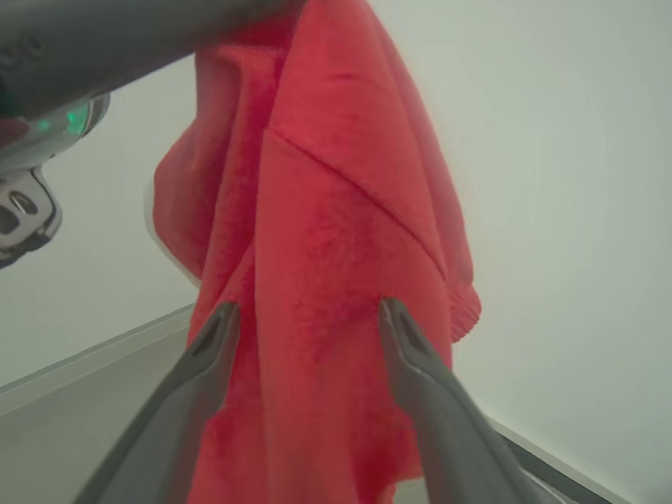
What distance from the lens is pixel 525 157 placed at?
476mm

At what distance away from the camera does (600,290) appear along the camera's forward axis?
1.487 feet

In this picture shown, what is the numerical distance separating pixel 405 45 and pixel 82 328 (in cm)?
75.7

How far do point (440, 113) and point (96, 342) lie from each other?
2.509ft

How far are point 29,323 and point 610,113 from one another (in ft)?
2.927

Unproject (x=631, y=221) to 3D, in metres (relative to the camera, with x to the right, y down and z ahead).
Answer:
(0.323, -0.033, 0.401)

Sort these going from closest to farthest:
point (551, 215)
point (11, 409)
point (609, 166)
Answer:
1. point (609, 166)
2. point (551, 215)
3. point (11, 409)

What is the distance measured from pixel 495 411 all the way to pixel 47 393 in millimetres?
859

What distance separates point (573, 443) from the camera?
0.531 meters

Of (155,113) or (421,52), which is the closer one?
(421,52)

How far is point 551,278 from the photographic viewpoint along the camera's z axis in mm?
498

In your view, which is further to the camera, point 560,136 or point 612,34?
point 560,136

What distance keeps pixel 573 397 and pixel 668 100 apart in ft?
1.312

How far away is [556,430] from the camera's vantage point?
547mm

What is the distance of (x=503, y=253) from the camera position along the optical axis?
0.534 metres

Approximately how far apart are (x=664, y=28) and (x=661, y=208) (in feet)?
0.540

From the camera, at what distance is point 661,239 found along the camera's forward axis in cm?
37.8

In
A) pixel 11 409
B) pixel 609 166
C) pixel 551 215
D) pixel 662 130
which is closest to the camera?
pixel 662 130

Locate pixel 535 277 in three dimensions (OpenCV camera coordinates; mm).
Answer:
(282, 37, 512)

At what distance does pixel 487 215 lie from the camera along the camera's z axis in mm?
535

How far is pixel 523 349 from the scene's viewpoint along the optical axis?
0.552 m

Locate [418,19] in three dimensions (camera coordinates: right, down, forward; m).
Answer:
(0.110, -0.314, 0.497)
